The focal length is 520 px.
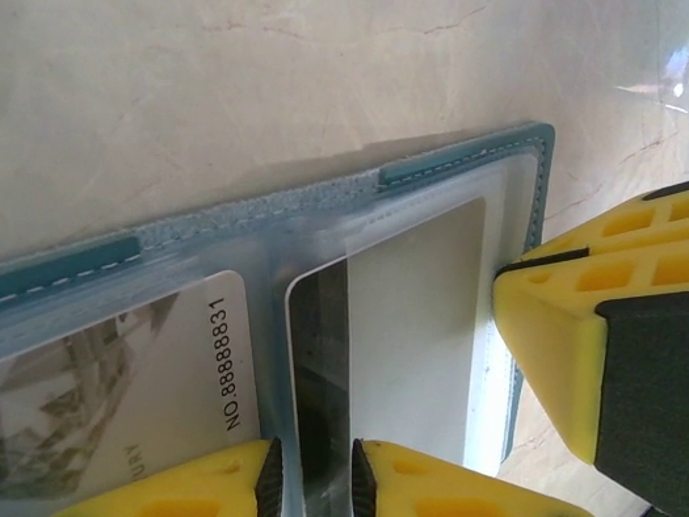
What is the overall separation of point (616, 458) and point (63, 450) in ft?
0.309

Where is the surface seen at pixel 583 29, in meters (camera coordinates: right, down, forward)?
(0.055, -0.053, 0.124)

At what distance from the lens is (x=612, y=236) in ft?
0.368

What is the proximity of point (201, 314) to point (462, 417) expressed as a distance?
0.084m

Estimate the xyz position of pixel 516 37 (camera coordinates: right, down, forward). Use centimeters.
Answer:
(3.5, -4.5, 10.9)

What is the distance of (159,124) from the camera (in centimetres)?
6.6

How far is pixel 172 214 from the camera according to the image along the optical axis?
0.072 metres

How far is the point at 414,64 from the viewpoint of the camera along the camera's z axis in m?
0.093

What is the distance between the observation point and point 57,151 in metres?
0.059

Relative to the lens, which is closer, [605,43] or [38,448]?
[38,448]

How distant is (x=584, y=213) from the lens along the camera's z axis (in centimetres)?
15.6

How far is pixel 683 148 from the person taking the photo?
0.190 meters

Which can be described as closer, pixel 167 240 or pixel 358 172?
pixel 167 240

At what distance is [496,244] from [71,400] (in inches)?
3.60

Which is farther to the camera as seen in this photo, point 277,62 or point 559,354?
point 559,354

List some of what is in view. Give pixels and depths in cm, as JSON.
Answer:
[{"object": "white dark-striped card", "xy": [412, 336], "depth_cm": 10.3}]

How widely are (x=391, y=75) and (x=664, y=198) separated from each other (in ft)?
0.229

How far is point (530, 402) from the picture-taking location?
0.180 metres
